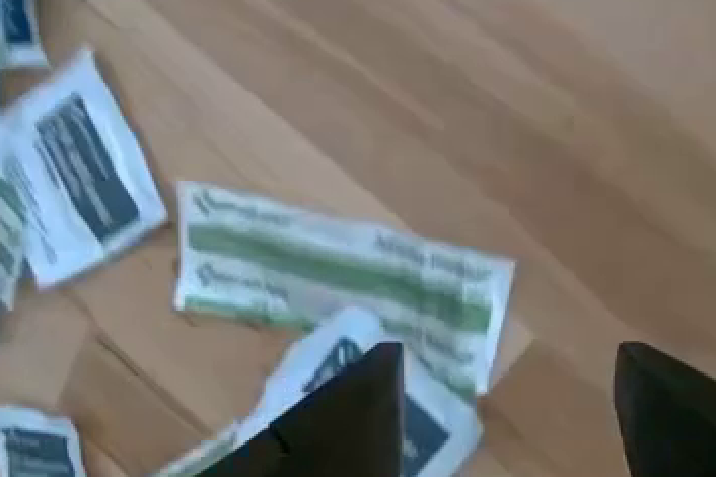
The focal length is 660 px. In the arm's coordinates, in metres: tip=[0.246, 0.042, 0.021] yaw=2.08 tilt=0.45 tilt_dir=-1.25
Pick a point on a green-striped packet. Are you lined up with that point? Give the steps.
Green-striped packet: at (278, 262)
Where the gripper would land: (572, 304)
Offset right in the picture ~ -0.071 m
Offset up in the picture ~ 0.002 m
Picture right, in the arm's axes = (cos(yaw), sin(yaw)) = (cos(2.08), sin(2.08)) = (-0.487, 0.873)
Picture up, in the arm's axes = (-sin(yaw), cos(yaw)) = (-0.873, -0.487)
Move = offset right * picture right + offset up * picture up = -0.071 * (-0.487, 0.873) + 0.002 * (-0.873, -0.487) = (0.033, -0.063) m
Target = tip + move = (0.246, 0.042) + (0.033, -0.063) = (0.279, -0.021) m
Length of the move = sqrt(0.033**2 + (-0.063)**2) = 0.071 m
Lined up (within 0.02 m)? 0.071 >= 0.02, so no
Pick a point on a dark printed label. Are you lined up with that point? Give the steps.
Dark printed label: at (41, 467)
Where the gripper would land: (572, 304)
Offset right in the picture ~ -0.176 m
Offset up in the picture ~ -0.083 m
Picture right, in the arm's axes = (cos(yaw), sin(yaw)) = (cos(2.08), sin(2.08)) = (-0.487, 0.873)
Picture up, in the arm's axes = (-sin(yaw), cos(yaw)) = (-0.873, -0.487)
Move = offset right * picture right + offset up * picture up = -0.176 * (-0.487, 0.873) + (-0.083) * (-0.873, -0.487) = (0.158, -0.113) m
Target = tip + move = (0.246, 0.042) + (0.158, -0.113) = (0.404, -0.071) m
Length of the move = sqrt(0.158**2 + (-0.113)**2) = 0.194 m
Lined up (within 0.02 m)? 0.194 >= 0.02, so no
